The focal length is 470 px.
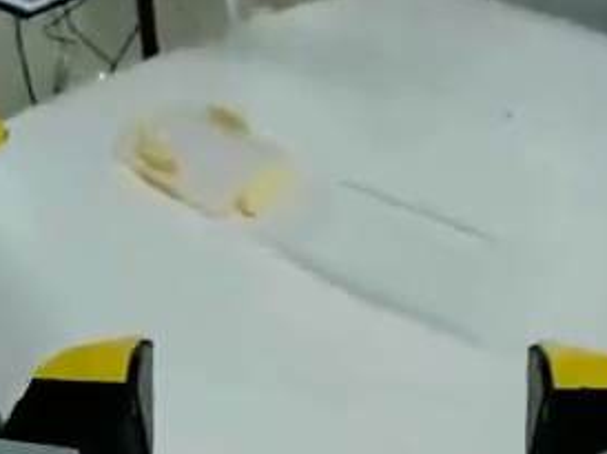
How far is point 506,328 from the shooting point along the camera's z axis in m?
0.300

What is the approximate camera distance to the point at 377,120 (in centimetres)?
51.4

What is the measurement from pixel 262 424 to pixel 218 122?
346mm

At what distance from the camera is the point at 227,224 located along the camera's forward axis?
15.15 inches

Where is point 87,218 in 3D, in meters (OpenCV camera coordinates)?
(-0.190, -0.002, 0.386)

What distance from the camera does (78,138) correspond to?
0.483 meters

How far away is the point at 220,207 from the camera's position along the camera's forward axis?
39.8 centimetres

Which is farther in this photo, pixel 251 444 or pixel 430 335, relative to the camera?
pixel 430 335

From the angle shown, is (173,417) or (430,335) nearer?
(173,417)

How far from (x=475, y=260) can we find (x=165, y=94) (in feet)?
1.396

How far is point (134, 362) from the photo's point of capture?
0.101 m

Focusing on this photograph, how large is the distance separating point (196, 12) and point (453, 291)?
138.31 inches

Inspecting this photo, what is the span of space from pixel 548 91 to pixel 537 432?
0.631 m

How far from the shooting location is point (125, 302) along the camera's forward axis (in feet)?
1.051

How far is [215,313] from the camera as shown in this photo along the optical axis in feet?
1.040

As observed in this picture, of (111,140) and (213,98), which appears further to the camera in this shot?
(213,98)

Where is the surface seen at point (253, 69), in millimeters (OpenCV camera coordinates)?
(-70, -215, 621)

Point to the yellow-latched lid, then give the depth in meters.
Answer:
(200,162), 0.449 meters

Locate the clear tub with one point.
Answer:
(391, 238)
